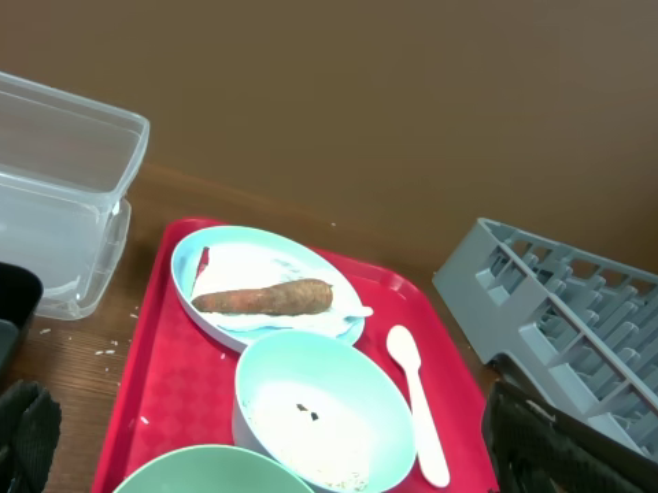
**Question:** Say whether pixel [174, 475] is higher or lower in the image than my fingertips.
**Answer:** Lower.

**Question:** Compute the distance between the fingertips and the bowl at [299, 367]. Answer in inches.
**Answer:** 9.4 inches.

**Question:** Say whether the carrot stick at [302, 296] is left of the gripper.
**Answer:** Nope.

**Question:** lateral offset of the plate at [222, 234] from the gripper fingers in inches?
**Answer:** Left 2.0 inches.

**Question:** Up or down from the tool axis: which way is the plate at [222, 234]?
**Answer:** Down.

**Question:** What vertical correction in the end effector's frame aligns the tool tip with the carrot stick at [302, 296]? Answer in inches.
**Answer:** Down 5.4 inches.

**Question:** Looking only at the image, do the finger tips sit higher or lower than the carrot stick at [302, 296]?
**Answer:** Lower.

